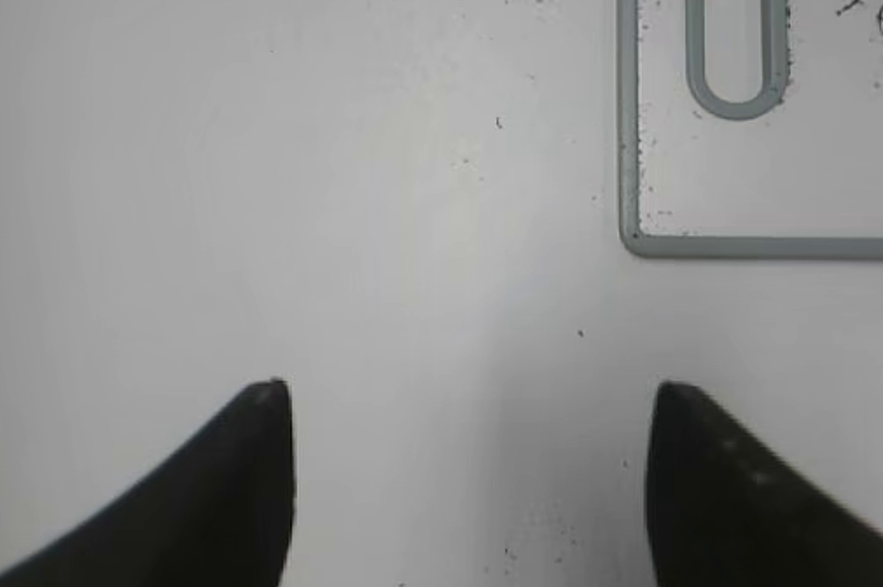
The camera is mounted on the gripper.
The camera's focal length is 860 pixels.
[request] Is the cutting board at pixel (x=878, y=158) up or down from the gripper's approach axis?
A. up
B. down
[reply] B
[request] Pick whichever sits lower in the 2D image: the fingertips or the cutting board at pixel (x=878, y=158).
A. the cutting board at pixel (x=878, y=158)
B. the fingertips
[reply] B
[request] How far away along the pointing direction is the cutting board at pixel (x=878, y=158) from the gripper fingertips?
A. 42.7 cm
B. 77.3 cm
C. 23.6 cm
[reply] C
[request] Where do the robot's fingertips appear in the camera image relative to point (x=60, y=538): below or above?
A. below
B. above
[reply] B
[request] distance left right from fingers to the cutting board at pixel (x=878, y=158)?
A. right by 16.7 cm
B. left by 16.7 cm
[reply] A
